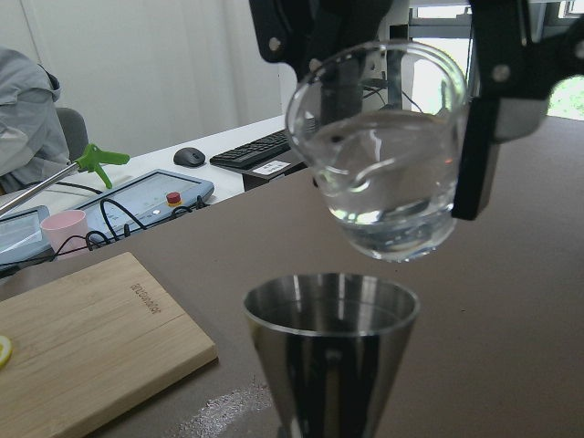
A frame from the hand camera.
[request] Between the spot at pixel <250, 133> and the spot at pixel <512, 161>, which is nearer the lens?
[reply] The spot at pixel <512, 161>, by the look of it.
[request] Compute the depth of the spot at pixel <17, 105> in camera coordinates.
[reply] It's about 107.1 cm away.
[request] Find how much deeper the spot at pixel <174, 412> is than the spot at pixel <310, 105> in this image.
[reply] Something like 21.2 cm.
[request] Which is farther away in this picture, the spot at pixel <391, 237> or the spot at pixel <561, 174>?
[reply] That's the spot at pixel <561, 174>.
[request] Say how far the spot at pixel <561, 174> is from the spot at pixel <174, 412>.
[reply] It comes to 72.5 cm.
